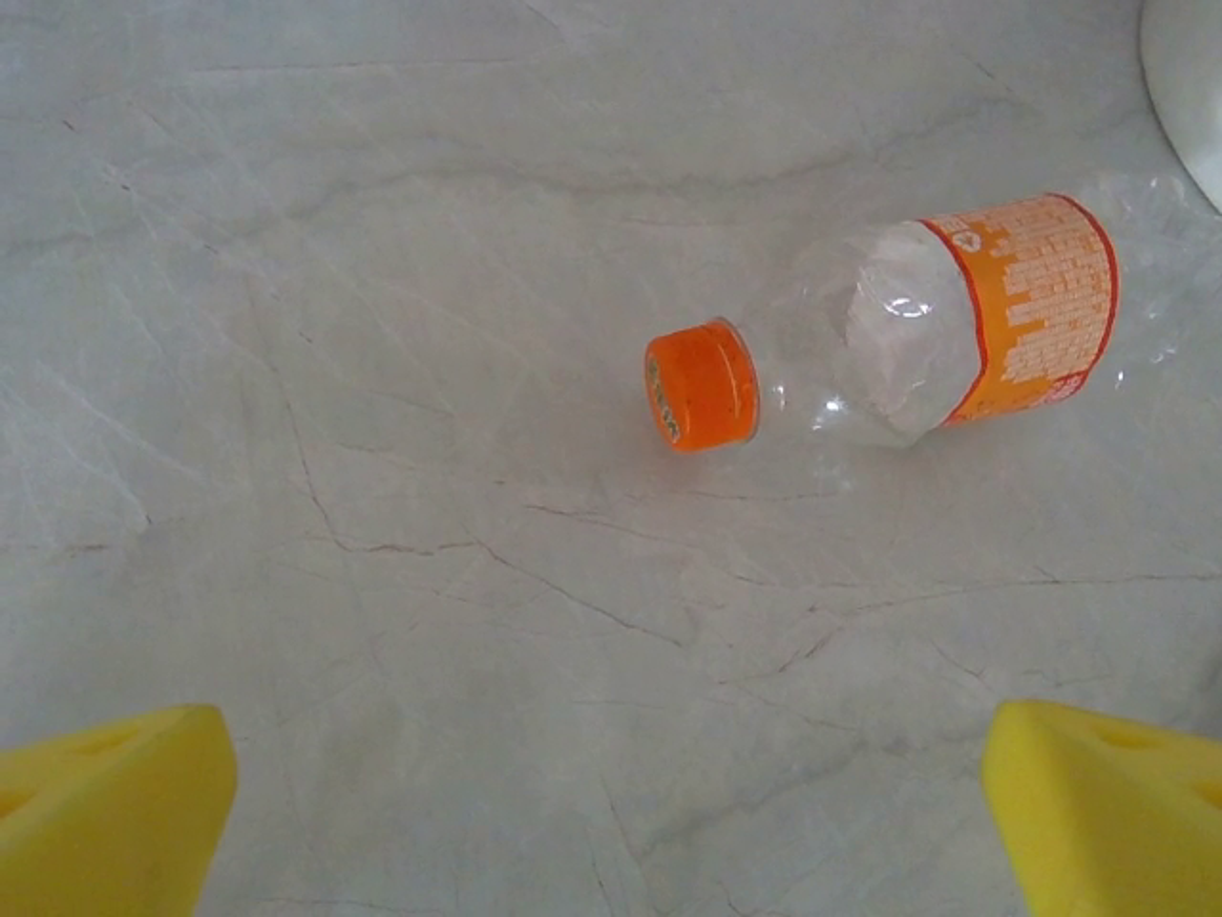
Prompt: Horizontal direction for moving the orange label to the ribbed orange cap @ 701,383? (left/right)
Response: left

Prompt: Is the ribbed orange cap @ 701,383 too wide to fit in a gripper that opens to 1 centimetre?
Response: yes

